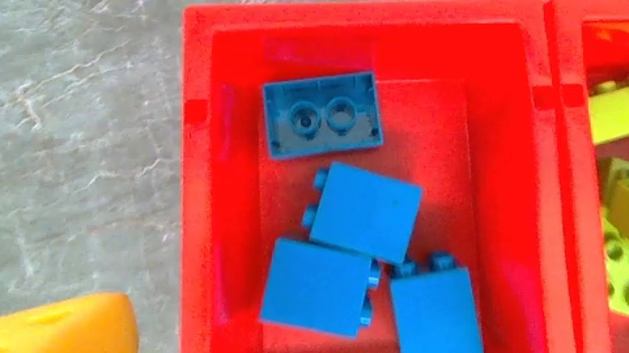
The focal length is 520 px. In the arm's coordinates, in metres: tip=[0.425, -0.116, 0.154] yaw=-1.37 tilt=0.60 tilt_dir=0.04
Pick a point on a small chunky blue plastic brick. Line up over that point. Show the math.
Small chunky blue plastic brick: at (317, 285)
Going straight down, the gripper lands at: (353, 258)
Offset right in the image: about -0.014 m
Offset up in the image: about -0.010 m
Image right, in the arm's axes = (cos(yaw), sin(yaw)) = (cos(-1.37), sin(-1.37)) = (0.199, -0.980)
Image up, in the arm's axes = (-sin(yaw), cos(yaw)) = (0.980, 0.199)
Move = offset right * image right + offset up * image up = -0.014 * (0.199, -0.980) + (-0.010) * (0.980, 0.199) = (-0.013, 0.012) m
Target = tip + move = (0.425, -0.116) + (-0.013, 0.012) = (0.412, -0.104) m
Length of the move = sqrt((-0.013)^2 + 0.012^2) = 0.018 m
Already lined up (within 0.02 m)? 0.018 < 0.02, so yes
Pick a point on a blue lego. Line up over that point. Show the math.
Blue lego: at (317, 115)
Going straight down, the gripper lands at: (353, 258)
Offset right in the image: about -0.015 m
Offset up in the image: about 0.059 m
Image right, in the arm's axes = (cos(yaw), sin(yaw)) = (cos(-1.37), sin(-1.37)) = (0.199, -0.980)
Image up, in the arm's axes = (-sin(yaw), cos(yaw)) = (0.980, 0.199)
Move = offset right * image right + offset up * image up = -0.015 * (0.199, -0.980) + 0.059 * (0.980, 0.199) = (0.055, 0.026) m
Target = tip + move = (0.425, -0.116) + (0.055, 0.026) = (0.480, -0.090) m
Length of the move = sqrt(0.055^2 + 0.026^2) = 0.061 m
Already lined up (within 0.02 m)? 0.061 >= 0.02, so no
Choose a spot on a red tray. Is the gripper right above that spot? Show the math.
Red tray: at (467, 94)
Going straight down, the gripper lands at: (353, 258)
Offset right in the image: about 0.055 m
Offset up in the image: about 0.070 m
Image right, in the arm's axes = (cos(yaw), sin(yaw)) = (cos(-1.37), sin(-1.37)) = (0.199, -0.980)
Image up, in the arm's axes = (-sin(yaw), cos(yaw)) = (0.980, 0.199)
Move = offset right * image right + offset up * image up = 0.055 * (0.199, -0.980) + 0.070 * (0.980, 0.199) = (0.080, -0.040) m
Target = tip + move = (0.425, -0.116) + (0.080, -0.040) = (0.505, -0.156) m
Length of the move = sqrt(0.080^2 + (-0.040)^2) = 0.089 m
Lined up (within 0.02 m)? 0.089 >= 0.02, so no
